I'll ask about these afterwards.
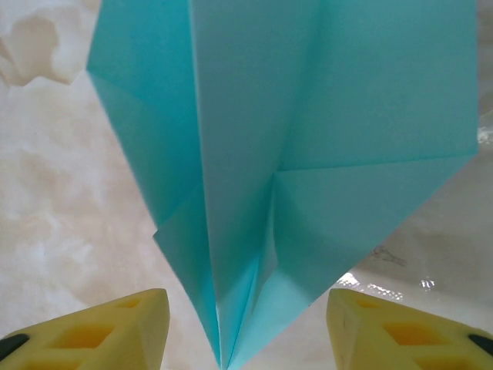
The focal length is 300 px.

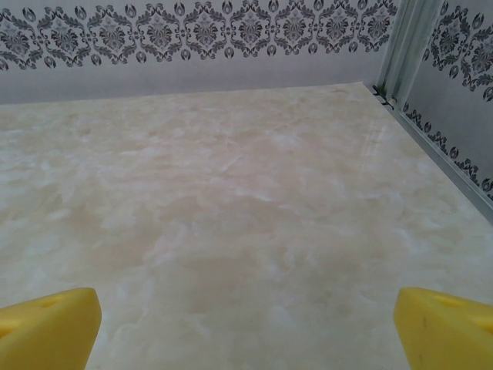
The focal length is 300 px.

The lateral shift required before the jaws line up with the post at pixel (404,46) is 21.1 centimeters right.
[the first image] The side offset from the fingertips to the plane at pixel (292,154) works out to 1.4 centimeters right.
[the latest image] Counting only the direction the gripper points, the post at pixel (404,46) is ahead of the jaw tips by 37.1 centimeters.
